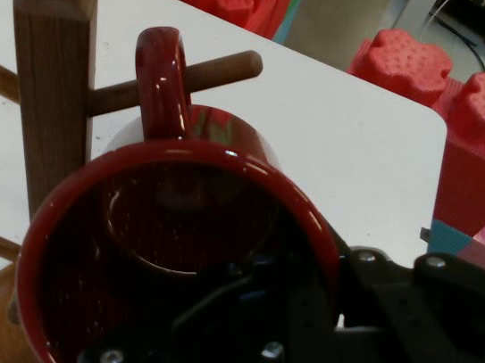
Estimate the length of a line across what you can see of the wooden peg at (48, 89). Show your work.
Actual size ≈ 2.2 cm
Endpoints: (20, 89), (89, 89)
Size in pixels = 89 − 20 = 69 px
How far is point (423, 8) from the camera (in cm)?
115.0
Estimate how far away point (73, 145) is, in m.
0.199
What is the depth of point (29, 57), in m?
0.164
